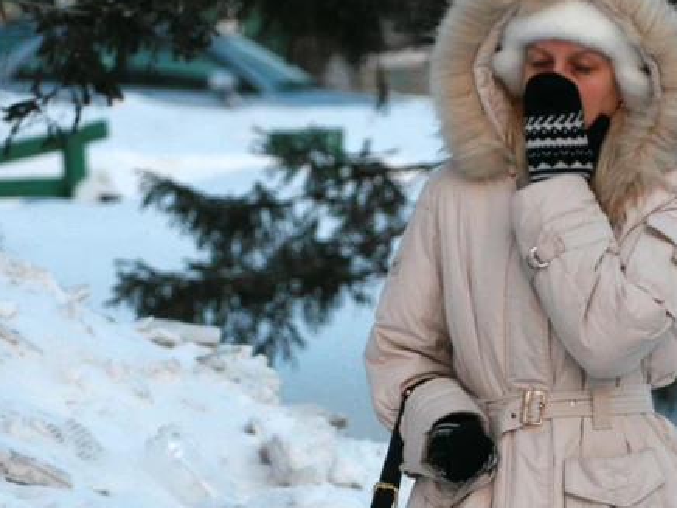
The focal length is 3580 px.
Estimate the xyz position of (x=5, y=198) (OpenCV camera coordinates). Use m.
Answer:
(-2.72, -0.46, 29.49)

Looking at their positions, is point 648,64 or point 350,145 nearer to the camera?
point 648,64

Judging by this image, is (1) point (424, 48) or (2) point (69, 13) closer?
(2) point (69, 13)

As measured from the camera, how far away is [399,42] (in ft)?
69.2

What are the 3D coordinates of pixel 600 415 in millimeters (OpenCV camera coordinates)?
(432, 267, 5912)

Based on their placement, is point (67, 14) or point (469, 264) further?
point (67, 14)

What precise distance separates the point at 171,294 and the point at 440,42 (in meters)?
12.4

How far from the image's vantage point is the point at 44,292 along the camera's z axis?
13630mm

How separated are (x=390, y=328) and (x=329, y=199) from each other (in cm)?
1362

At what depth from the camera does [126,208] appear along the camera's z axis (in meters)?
28.9

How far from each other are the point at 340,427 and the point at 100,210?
44.7ft

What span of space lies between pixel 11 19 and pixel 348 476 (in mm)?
3619

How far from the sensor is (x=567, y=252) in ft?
18.9

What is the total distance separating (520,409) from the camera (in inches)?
234

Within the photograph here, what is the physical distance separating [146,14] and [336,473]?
2173 mm

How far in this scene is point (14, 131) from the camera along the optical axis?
13447 mm

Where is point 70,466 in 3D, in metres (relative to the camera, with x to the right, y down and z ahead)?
(-0.79, 0.63, 10.61)

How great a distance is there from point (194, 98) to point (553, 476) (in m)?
33.0

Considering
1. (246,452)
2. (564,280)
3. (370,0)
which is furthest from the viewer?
(370,0)

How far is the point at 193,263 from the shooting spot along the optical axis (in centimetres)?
1935

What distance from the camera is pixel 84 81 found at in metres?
13.3

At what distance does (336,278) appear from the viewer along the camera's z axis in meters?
19.5

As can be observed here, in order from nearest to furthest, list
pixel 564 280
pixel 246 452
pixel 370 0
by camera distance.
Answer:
pixel 564 280 < pixel 246 452 < pixel 370 0
